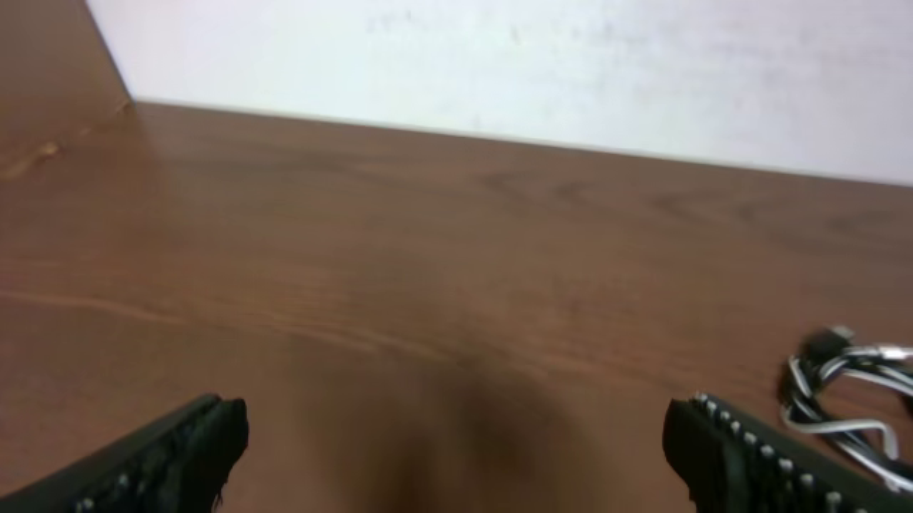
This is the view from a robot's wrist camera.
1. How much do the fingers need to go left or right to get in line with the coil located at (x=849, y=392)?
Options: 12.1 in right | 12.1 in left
12.1 in right
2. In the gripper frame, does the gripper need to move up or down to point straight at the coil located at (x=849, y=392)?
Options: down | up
down
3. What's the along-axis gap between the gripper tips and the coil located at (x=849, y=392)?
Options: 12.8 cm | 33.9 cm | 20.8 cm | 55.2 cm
20.8 cm
